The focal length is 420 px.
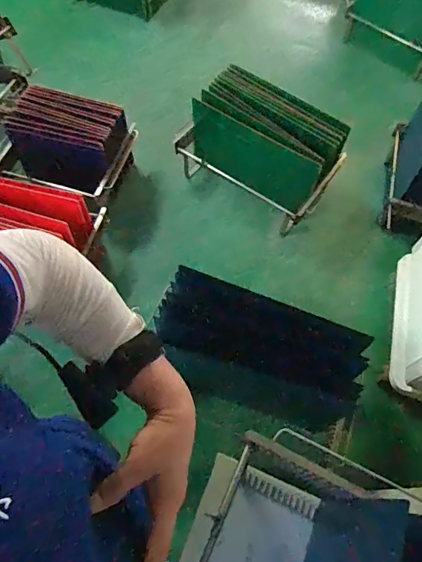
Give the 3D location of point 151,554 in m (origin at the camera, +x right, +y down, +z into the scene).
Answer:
(-0.057, 0.264, 0.426)

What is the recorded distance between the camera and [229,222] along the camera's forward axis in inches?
76.20

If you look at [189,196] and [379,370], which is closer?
[379,370]

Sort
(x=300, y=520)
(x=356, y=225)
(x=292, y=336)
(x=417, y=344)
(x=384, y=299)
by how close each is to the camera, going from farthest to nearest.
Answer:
(x=356, y=225)
(x=384, y=299)
(x=417, y=344)
(x=292, y=336)
(x=300, y=520)

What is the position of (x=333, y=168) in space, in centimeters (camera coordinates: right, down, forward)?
(53.2, -48.8, 176.3)

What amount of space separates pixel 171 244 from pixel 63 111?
0.754 m

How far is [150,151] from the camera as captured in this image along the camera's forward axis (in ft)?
7.210

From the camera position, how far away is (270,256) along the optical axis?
1865 millimetres

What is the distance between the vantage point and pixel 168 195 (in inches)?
81.27

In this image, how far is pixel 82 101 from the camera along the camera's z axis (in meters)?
1.791

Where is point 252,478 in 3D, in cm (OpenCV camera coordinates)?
(9.4, 44.2, 97.0)

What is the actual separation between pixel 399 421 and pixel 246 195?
1145mm

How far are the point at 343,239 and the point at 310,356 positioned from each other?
3.086 feet

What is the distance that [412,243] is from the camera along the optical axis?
6.090ft

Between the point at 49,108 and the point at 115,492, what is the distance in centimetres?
178.9

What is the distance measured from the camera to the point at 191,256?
185.8 cm

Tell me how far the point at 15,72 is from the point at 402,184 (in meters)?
2.076

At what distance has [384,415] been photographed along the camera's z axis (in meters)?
1.579

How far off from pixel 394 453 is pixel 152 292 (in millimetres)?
1080

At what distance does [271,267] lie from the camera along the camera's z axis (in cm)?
185.3

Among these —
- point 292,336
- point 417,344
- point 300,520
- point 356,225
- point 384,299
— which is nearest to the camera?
point 300,520

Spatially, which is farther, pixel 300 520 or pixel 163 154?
pixel 163 154

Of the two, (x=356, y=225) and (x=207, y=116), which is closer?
(x=207, y=116)
